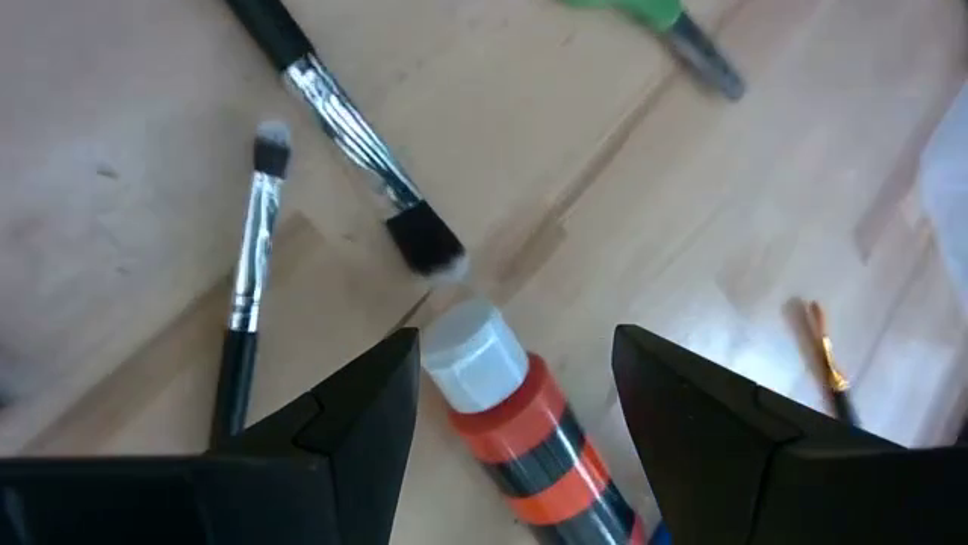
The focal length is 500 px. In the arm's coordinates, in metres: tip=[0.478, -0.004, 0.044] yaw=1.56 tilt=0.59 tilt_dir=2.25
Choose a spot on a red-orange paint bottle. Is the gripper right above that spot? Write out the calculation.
Red-orange paint bottle: pixel (499, 417)
Going straight down, the gripper lands at: (481, 338)
Offset right in the picture ≈ 0.006 m
Offset up in the picture ≈ -0.022 m
Picture right, in the arm's axes = (cos(yaw), sin(yaw)) = (cos(1.56), sin(1.56)) = (0.011, 1.000)
Picture up, in the arm's axes = (-sin(yaw), cos(yaw)) = (-1.000, 0.011)
Move = offset right × picture right + offset up × picture up = 0.006 × (0.011, 1.000) + (-0.022) × (-1.000, 0.011) = (0.022, 0.006) m
Goal = tip + move = (0.478, -0.004) + (0.022, 0.006) = (0.500, 0.002) m
Length of the move = √(0.022² + 0.006²) = 0.023 m
Lined up (within 0.02 m)? 0.023 ≥ 0.02, so no
